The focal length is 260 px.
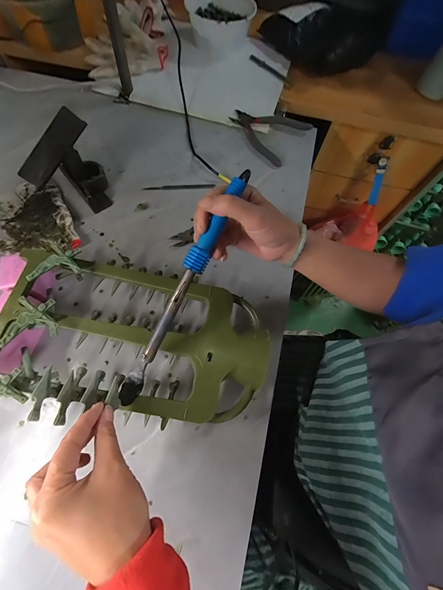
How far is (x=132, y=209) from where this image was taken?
492 millimetres

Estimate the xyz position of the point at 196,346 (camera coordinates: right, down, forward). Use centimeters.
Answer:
(-3.2, 6.6, 33.2)

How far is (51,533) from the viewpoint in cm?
18.3

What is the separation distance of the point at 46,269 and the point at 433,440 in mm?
430

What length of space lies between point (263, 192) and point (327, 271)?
0.881 ft

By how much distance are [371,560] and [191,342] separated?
0.281 m

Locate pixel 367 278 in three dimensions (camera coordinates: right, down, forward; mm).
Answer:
(195, -22, 346)

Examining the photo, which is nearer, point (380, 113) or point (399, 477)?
point (399, 477)

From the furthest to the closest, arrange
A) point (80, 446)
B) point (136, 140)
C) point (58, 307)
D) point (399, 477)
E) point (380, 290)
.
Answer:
point (136, 140) → point (58, 307) → point (380, 290) → point (80, 446) → point (399, 477)

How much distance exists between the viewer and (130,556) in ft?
0.602

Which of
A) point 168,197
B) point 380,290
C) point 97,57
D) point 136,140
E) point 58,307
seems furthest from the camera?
point 97,57

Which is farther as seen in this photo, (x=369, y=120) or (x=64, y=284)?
(x=369, y=120)

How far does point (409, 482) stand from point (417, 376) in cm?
7.8

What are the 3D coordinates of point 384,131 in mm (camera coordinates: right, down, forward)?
(401, -403, 635)

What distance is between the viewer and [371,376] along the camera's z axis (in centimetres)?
25.7

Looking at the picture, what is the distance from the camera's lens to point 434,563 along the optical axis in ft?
0.551

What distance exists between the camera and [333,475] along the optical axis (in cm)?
30.5

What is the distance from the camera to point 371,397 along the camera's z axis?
255 millimetres

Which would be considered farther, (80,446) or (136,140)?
(136,140)

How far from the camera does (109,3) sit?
1.596 feet

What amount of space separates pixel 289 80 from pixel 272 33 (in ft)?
0.910

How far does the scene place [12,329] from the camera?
0.296 meters

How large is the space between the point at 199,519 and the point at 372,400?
256mm
